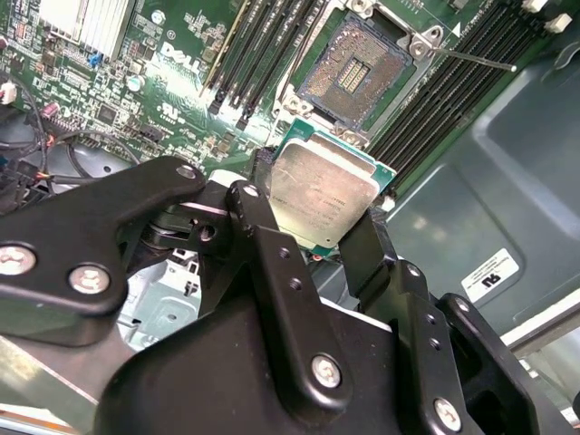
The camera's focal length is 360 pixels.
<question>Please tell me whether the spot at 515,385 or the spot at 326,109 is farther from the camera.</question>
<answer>The spot at 326,109</answer>
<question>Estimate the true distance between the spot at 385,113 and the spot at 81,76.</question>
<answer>20.7 cm</answer>
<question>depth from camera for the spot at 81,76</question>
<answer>23.7 cm</answer>
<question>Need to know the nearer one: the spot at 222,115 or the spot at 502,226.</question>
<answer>The spot at 502,226</answer>
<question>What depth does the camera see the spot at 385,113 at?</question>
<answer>24.7 cm</answer>
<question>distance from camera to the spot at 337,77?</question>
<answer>23.2 cm</answer>
